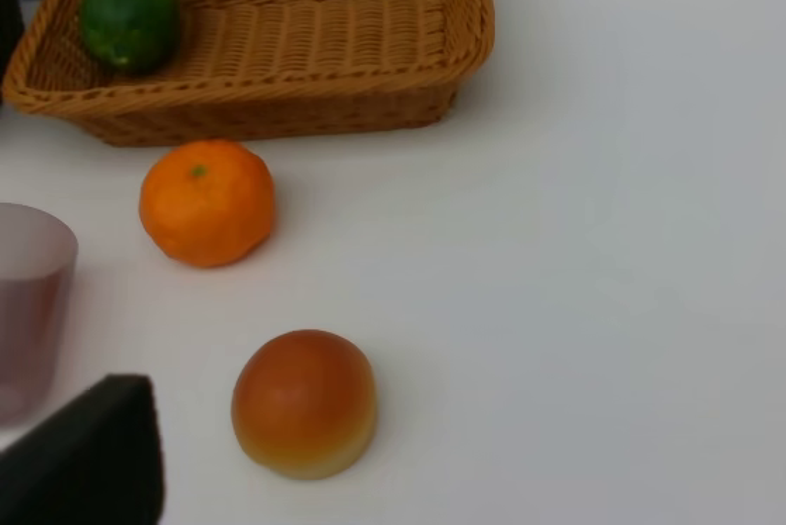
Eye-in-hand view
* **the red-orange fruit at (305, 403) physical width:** 6.5 cm.
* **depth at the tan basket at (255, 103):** 50.3 cm.
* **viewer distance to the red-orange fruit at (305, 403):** 36.9 cm.
